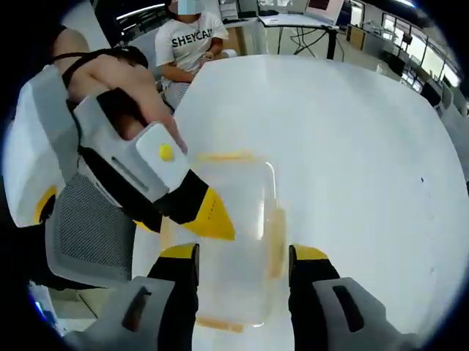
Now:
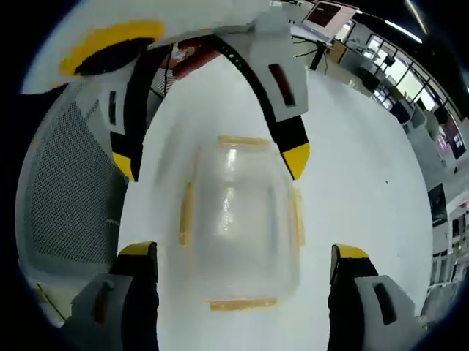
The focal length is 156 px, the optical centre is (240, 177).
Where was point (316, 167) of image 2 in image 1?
[330, 170]
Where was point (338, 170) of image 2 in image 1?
[360, 172]
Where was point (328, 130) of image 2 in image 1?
[347, 123]
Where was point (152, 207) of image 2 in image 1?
hidden
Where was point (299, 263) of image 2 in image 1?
hidden
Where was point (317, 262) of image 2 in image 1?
hidden
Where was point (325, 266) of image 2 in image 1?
hidden
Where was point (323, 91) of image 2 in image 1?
[340, 79]
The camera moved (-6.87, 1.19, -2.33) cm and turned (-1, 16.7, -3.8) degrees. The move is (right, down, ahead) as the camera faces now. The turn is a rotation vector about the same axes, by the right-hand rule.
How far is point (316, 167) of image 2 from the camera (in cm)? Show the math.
Match in image 1: (330, 170)
Lens distortion: too large to triangulate
Depth: about 26.3 cm
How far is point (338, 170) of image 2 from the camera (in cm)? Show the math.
Match in image 1: (360, 172)
Lens distortion: too large to triangulate
Depth: about 26.9 cm
